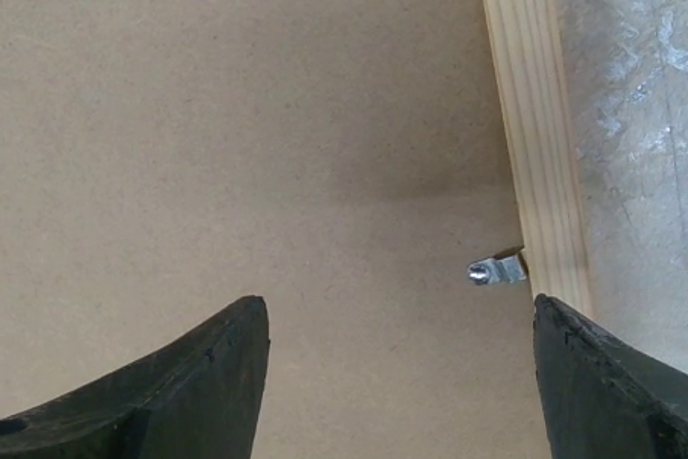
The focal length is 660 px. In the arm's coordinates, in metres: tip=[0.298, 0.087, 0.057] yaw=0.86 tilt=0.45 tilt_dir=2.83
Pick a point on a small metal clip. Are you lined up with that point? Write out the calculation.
Small metal clip: pixel (497, 271)
Going straight down, the gripper lands at: (429, 231)
Offset right in the picture ≈ 0.020 m
Offset up in the picture ≈ -0.009 m
Picture right, in the arm's axes = (cos(yaw), sin(yaw)) = (cos(0.86), sin(0.86)) = (0.652, 0.758)
Picture up, in the arm's axes = (-sin(yaw), cos(yaw)) = (-0.758, 0.652)
Move = offset right × picture right + offset up × picture up = 0.020 × (0.652, 0.758) + (-0.009) × (-0.758, 0.652) = (0.020, 0.009) m
New position = tip + move = (0.298, 0.087) + (0.020, 0.009) = (0.318, 0.096) m
Length of the move = √(0.020² + 0.009²) = 0.022 m
Lined up (within 0.02 m)? 0.022 ≥ 0.02, so no
